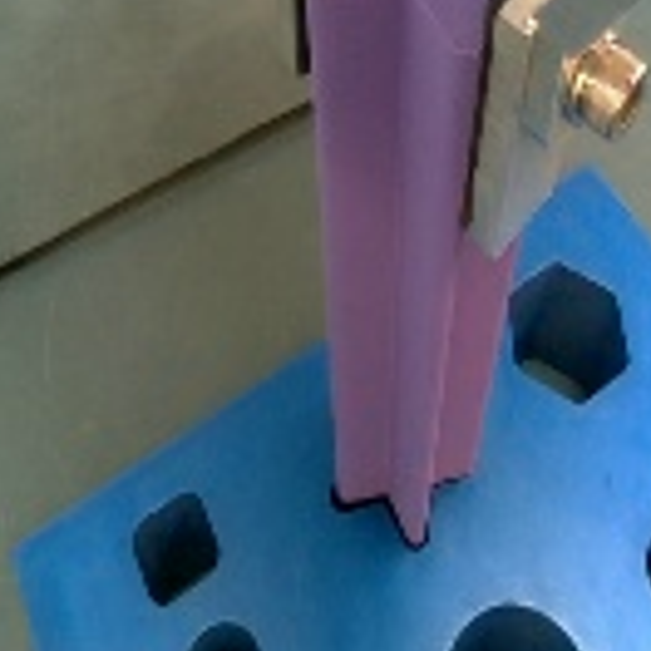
I'd like to know which is nearer the camera: the spot at pixel (86, 288) or the spot at pixel (101, 648).
=> The nearer one is the spot at pixel (101, 648).
I'd like to know which is nearer the camera: the spot at pixel (283, 648) or the spot at pixel (199, 249).
=> The nearer one is the spot at pixel (283, 648).
I'd like to know which is nearer the camera: the spot at pixel (76, 549) or the spot at pixel (130, 461).
=> The nearer one is the spot at pixel (76, 549).
